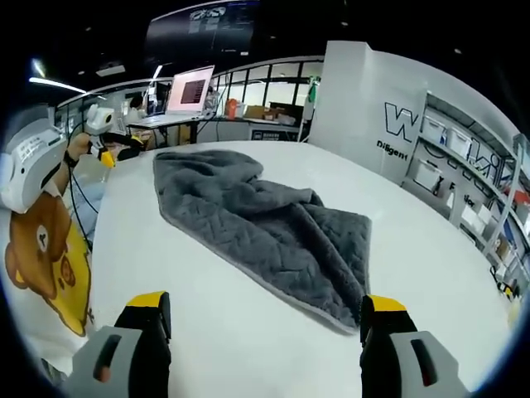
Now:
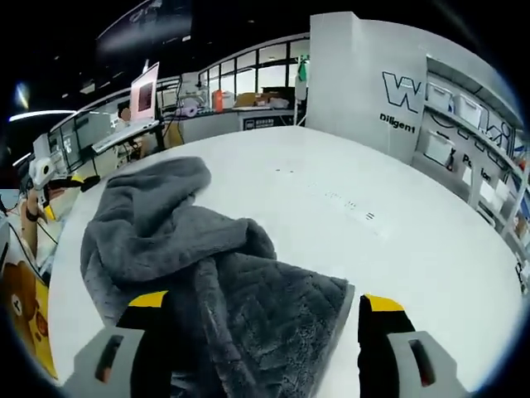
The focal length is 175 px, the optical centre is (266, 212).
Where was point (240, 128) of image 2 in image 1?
[249, 137]
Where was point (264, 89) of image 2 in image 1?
[271, 103]
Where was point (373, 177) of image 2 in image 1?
[369, 187]
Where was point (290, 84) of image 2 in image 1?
[297, 103]
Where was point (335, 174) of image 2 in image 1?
[344, 181]
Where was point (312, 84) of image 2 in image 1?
[319, 105]
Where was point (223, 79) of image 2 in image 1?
[232, 87]
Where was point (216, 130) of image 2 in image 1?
[227, 136]
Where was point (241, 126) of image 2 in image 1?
[250, 136]
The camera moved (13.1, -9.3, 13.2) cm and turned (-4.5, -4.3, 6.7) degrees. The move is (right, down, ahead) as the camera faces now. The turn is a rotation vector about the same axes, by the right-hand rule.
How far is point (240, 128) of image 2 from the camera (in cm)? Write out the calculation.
Match in image 1: (249, 137)
Lens distortion: too large to triangulate
Estimated depth ≈ 200.9 cm
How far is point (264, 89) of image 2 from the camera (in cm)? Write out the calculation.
Match in image 1: (271, 103)
Lens distortion: too large to triangulate
Estimated depth ≈ 328.0 cm
